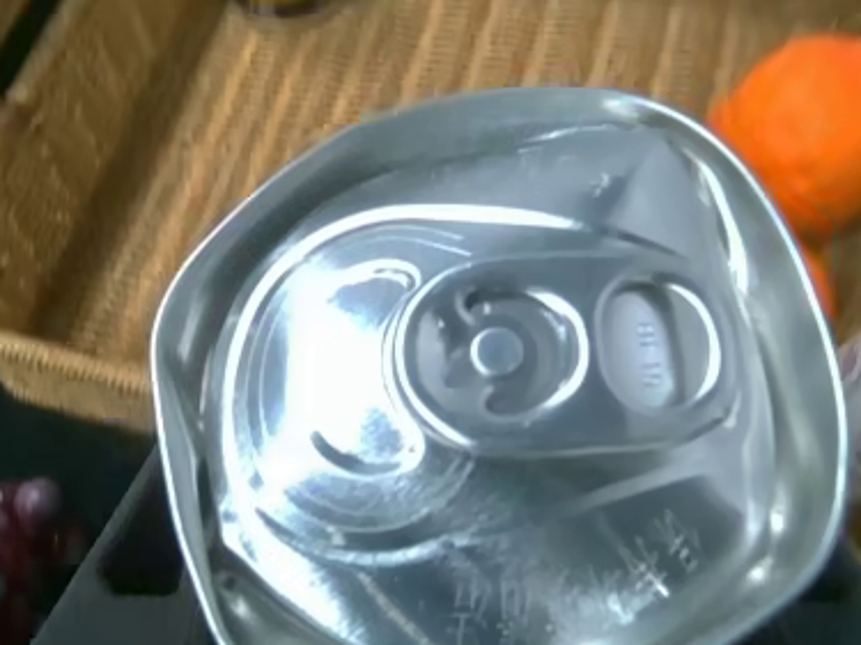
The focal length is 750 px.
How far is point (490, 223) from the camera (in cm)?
10.3
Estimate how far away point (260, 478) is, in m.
0.093
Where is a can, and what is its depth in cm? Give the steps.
Pixel: (501, 425)
Edges: (173, 507), (827, 333)
Size in pixels = √((827 - 173)² + (507 - 333)²) = 677 px
Actual size ≈ 8.6 cm
Depth = focal length × actual size / size in pixels = 750 × 8.6 / 677 = 9.5 cm
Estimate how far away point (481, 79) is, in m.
0.366
